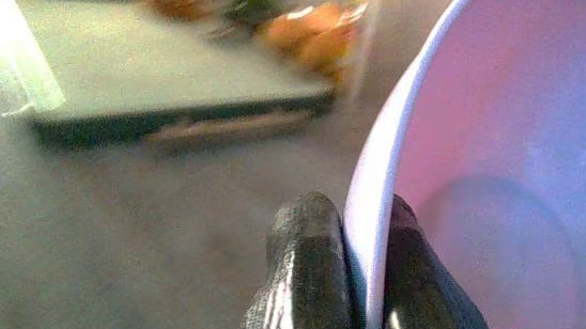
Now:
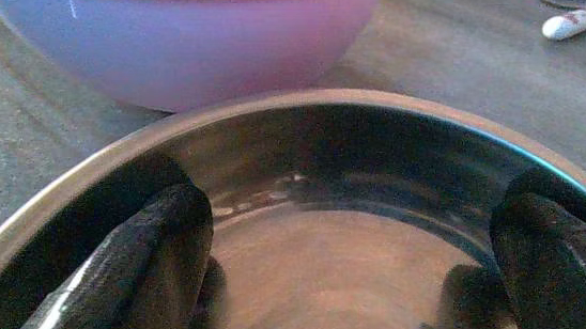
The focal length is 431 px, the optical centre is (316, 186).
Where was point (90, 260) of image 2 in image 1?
on the gripper
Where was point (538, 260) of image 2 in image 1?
on the gripper
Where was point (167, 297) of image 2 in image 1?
on the gripper
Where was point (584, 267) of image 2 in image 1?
on the gripper
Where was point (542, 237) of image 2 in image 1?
on the gripper
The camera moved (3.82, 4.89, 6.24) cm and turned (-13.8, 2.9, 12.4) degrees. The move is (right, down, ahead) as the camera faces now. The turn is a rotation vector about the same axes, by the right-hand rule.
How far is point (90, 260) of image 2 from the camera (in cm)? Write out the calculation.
Same point in image 1: it moves with the camera, so can't triangulate
Depth by eye ≈ 6.6 cm
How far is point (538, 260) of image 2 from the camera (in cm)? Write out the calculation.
Same point in image 1: it moves with the camera, so can't triangulate
Depth by eye ≈ 8.0 cm
